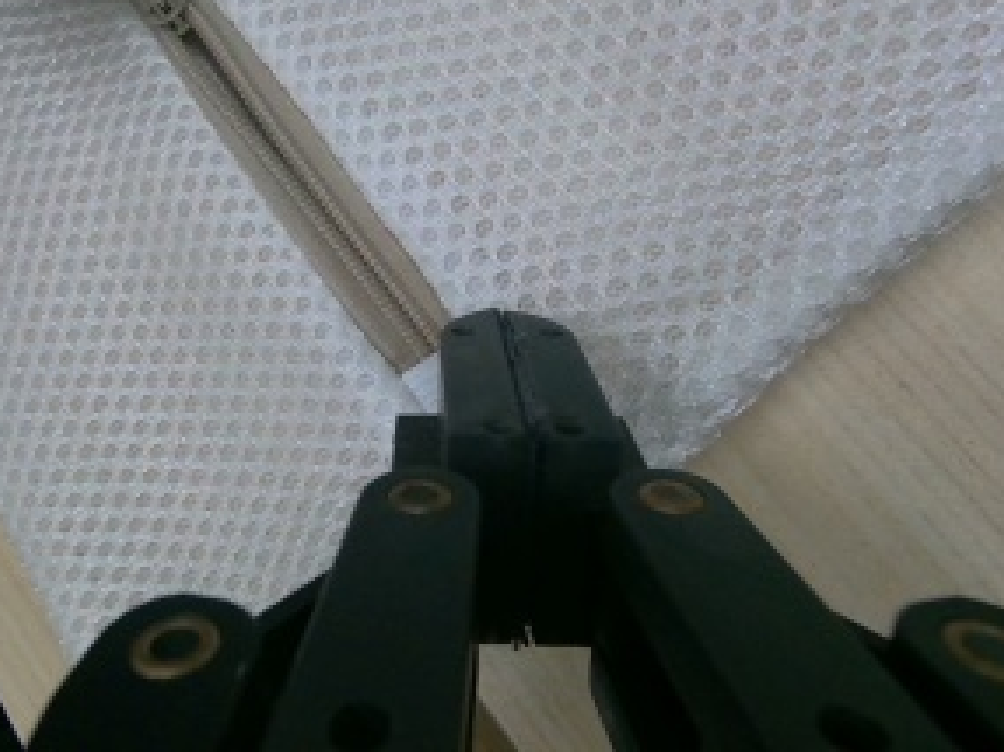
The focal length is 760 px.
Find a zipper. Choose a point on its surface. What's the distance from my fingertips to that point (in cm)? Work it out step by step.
Where the fingertips would meet: at (496, 376), depth ≈ 11.2 cm
Zipper: at (369, 271), depth ≈ 12.1 cm
Ahead = object depth - fingertip depth = 12.1 - 11.2 = 0.9 cm
Right of the fingertips ≈ -1.9 cm
Down from the fingertips ≈ -1.6 cm
Distance = √(ahead² + right² + down²) = √(0.9² + (-1.9)² + (-1.6)²) = 2.6 cm
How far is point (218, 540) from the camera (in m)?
0.124
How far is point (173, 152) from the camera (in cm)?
13.1
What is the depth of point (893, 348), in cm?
10.1
